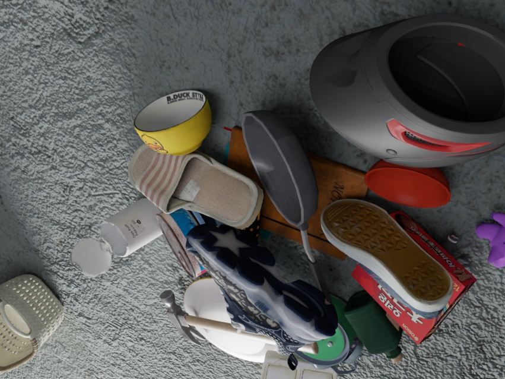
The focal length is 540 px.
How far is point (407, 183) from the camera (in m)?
0.746
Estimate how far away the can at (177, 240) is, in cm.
94.7
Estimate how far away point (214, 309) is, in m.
1.036
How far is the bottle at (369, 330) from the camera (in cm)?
92.0
